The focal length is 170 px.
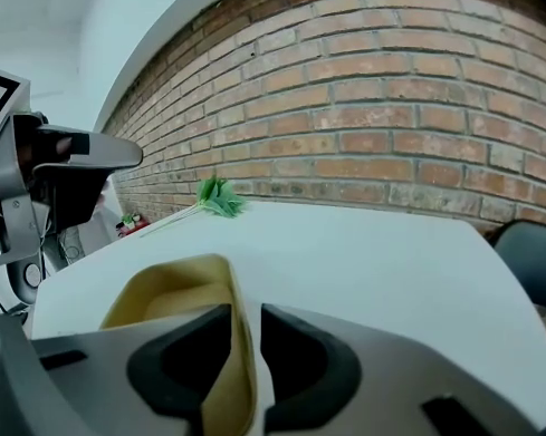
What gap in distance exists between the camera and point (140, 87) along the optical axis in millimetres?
594

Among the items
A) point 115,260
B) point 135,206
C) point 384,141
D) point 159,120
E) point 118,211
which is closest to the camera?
point 115,260

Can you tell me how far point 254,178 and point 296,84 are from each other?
286 mm

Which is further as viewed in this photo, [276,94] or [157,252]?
[276,94]

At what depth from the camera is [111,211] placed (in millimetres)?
1429

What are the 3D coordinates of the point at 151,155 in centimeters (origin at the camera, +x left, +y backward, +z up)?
(65.1, -74.4, 35.1)

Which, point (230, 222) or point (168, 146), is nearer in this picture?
point (230, 222)

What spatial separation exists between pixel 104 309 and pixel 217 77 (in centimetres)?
64.6

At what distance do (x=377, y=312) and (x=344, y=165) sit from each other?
32.5cm

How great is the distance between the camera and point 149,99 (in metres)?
0.597

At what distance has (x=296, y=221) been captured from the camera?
370mm

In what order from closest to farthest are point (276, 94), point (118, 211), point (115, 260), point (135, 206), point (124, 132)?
point (115, 260) < point (276, 94) < point (124, 132) < point (135, 206) < point (118, 211)

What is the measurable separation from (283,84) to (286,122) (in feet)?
0.323

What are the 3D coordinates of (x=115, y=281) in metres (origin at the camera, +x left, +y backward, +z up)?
(0.262, -0.200, -0.109)

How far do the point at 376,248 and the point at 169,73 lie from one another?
0.900 m

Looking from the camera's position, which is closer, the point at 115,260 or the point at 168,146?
the point at 115,260

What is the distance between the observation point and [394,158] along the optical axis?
327mm

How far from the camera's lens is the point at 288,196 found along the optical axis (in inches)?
18.94

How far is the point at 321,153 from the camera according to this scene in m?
0.397

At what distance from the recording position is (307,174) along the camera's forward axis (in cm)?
43.2

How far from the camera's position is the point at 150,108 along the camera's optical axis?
617 mm

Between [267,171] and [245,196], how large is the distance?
0.125 m

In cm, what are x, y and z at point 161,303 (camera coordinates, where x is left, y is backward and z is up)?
(11.6, -14.2, -9.2)
